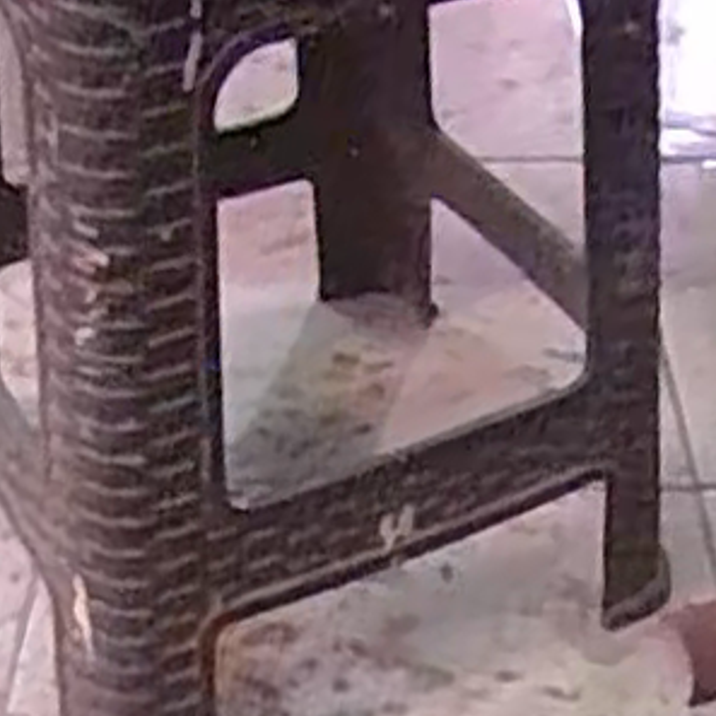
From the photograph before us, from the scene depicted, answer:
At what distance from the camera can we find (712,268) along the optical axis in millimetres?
1192

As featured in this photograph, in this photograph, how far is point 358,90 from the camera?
40.34 inches

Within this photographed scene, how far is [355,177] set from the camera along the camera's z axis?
3.570ft

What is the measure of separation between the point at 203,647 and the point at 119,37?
0.300 metres

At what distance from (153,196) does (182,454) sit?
0.126 metres

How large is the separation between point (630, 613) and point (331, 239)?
0.375 metres

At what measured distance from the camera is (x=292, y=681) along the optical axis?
2.869 feet

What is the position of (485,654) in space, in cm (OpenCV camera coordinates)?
(6.9, 16.2, 88.6)

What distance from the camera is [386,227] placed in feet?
3.624

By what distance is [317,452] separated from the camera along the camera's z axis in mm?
1030

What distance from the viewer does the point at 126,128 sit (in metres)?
0.612

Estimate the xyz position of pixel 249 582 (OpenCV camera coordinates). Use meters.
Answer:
(-0.051, 0.104, 0.745)

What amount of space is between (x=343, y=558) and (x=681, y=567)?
0.237 metres

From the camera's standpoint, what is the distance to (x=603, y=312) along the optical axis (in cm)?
80.2

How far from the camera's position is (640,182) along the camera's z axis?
76.2cm

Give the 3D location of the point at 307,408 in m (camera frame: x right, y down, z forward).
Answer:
(-0.034, 0.033, 1.058)
